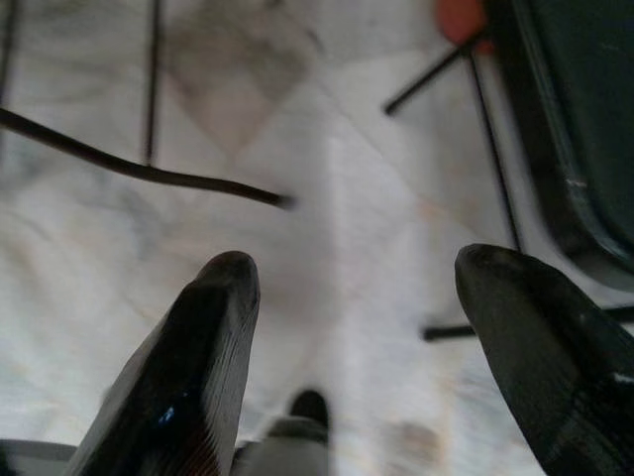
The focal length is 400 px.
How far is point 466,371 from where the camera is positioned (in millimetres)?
631

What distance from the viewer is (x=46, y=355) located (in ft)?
2.141

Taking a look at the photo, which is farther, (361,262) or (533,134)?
(361,262)

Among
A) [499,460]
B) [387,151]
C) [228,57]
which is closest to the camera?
[499,460]

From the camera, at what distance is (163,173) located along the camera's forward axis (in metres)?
0.583

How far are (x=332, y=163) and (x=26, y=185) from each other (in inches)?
23.43

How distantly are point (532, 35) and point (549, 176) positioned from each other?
0.351ft

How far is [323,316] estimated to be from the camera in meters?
0.655

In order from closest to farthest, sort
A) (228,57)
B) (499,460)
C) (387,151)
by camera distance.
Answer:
(499,460) < (387,151) < (228,57)

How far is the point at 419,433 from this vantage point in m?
0.614

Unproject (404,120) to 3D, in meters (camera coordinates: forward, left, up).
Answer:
(0.760, -0.165, 0.212)

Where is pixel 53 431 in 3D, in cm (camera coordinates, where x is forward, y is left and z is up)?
(62.4, 41.3, -31.2)

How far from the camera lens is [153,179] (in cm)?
57.8

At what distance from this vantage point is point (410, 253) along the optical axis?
0.677m

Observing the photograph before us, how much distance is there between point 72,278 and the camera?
69.2cm

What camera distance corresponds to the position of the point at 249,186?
2.108 feet

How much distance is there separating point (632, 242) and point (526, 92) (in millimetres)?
129

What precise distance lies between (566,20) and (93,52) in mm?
885

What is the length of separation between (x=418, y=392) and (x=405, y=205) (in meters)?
0.306

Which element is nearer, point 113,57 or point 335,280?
point 335,280

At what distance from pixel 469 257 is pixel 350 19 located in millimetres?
862

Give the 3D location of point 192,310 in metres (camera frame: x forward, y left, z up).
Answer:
(0.069, 0.022, -0.014)

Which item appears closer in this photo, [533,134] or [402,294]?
[533,134]
